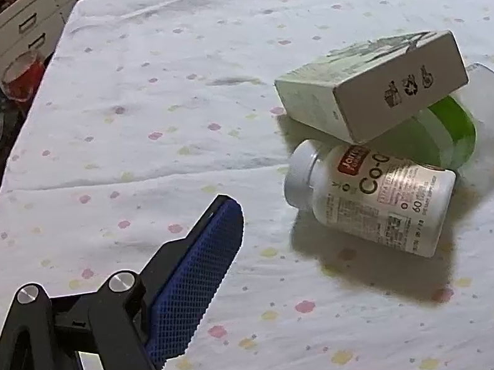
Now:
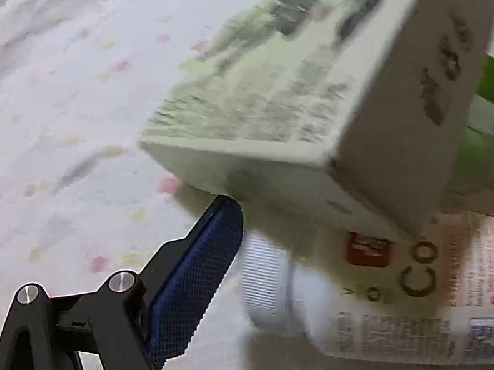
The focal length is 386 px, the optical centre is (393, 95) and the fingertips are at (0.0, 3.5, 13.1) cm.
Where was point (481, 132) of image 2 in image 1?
[425, 129]
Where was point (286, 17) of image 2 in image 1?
[370, 48]
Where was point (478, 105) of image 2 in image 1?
[426, 115]
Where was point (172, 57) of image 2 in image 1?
[315, 50]
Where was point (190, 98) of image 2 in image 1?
[310, 68]
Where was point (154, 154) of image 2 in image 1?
[279, 89]
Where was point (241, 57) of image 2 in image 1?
[341, 58]
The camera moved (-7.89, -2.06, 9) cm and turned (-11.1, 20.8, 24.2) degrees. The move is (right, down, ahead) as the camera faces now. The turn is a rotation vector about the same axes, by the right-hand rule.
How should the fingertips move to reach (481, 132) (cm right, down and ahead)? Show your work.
Match in image 1: (425, 129)
Lens distortion: small
Corrected for the turn = (425, 129) rotated by (11.1, -20.8, -24.2) degrees = (281, 69)
Shift in x = 281 - 481 = -200 px
Pixels from centre = 281 - 393 = -112 px
Depth = (focal length * move right - pixels from centre * move ahead) / shift = (386 * (-7.89) - (-112) * 9) / (-200) = (-3045.54 - (-1008)) / (-200) = -2037.54 / (-200) = 10.2 cm
Right of the camera = (x - centre x) * depth / focal length = (481 - 393) * 10.2 / 386 = 2.3 cm
Down from the camera = (y - centre y) * depth / focal length = (132 - 95) * 10.2 / 386 = 1.0 cm
From the fingertips = (right, down, depth) - fingertips = (2.3, 1.0, 10.2) - (0.0, 3.5, 13.1) = (2.3, -2.5, -2.9) cm
Would the fingertips close on that exact spot? no
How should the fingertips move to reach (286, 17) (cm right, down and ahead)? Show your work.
Match in image 1: (370, 48)
Lens distortion: small
Corrected for the turn = (370, 48) rotated by (11.1, -20.8, -24.2) degrees = (181, 10)
Shift in x = 181 - 286 = -105 px
Pixels from centre = 181 - 393 = -212 px
Depth = (focal length * move right - pixels from centre * move ahead) / shift = (386 * (-7.89) - (-212) * 9) / (-105) = (-3045.54 - (-1908)) / (-105) = -1137.54 / (-105) = 10.8 cm
Right of the camera = (x - centre x) * depth / focal length = (286 - 393) * 10.8 / 386 = -3.0 cm
Down from the camera = (y - centre y) * depth / focal length = (17 - 95) * 10.8 / 386 = -2.2 cm
From the fingertips = (right, down, depth) - fingertips = (-3.0, -2.2, 10.8) - (0.0, 3.5, 13.1) = (-3.0, -5.7, -2.3) cm
Would the fingertips close on that exact spot? no
